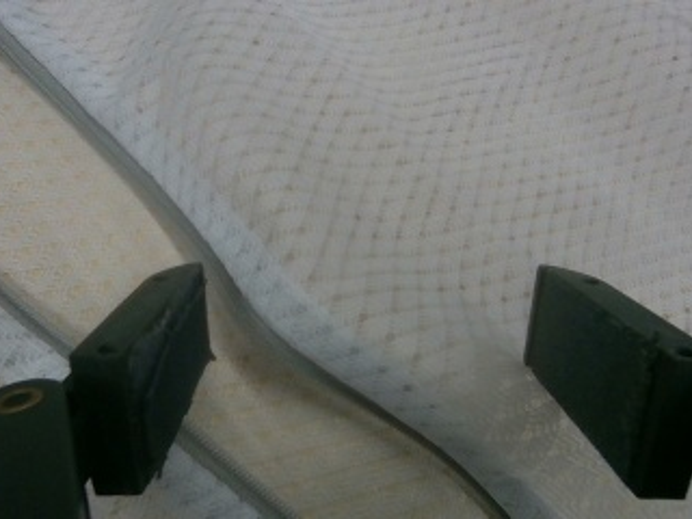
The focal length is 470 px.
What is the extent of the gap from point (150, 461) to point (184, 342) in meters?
0.02

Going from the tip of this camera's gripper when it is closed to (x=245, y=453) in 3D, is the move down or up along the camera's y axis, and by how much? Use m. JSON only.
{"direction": "down", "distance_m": 0.041}

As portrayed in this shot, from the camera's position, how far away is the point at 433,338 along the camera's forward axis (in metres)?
0.13

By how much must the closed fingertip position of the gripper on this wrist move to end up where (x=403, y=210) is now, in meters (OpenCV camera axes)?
(0.014, -0.021, 0.029)

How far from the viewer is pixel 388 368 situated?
12.1 centimetres

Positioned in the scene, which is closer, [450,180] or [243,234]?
[243,234]

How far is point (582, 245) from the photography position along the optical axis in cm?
14.8

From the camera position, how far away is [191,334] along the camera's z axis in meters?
0.08

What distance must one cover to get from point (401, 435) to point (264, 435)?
3.5 cm

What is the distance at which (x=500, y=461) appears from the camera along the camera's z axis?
0.12 m

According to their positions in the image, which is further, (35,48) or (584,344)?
(35,48)

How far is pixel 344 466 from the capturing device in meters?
0.12

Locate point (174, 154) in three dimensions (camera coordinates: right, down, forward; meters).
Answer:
(-0.049, -0.030, 0.130)

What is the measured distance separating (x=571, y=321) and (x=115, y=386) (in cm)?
7.9

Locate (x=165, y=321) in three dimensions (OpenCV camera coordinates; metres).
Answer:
(-0.029, 0.010, 0.073)

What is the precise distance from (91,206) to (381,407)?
0.314 feet

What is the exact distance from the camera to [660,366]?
6.8cm

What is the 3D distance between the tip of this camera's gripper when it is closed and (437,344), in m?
0.03

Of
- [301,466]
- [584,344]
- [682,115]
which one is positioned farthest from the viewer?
[682,115]

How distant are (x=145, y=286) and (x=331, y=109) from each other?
0.09m

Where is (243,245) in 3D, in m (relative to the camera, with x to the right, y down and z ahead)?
(-0.028, -0.004, 0.125)

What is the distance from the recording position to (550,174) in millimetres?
155

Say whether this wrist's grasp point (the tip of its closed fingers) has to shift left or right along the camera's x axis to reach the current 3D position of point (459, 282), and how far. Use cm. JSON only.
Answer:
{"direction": "right", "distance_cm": 2.9}

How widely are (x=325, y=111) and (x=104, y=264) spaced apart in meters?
0.08

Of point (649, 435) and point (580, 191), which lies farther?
point (580, 191)

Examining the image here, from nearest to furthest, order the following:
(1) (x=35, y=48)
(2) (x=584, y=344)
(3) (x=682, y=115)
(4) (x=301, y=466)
1. (2) (x=584, y=344)
2. (4) (x=301, y=466)
3. (1) (x=35, y=48)
4. (3) (x=682, y=115)

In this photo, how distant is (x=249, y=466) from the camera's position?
11.3 cm
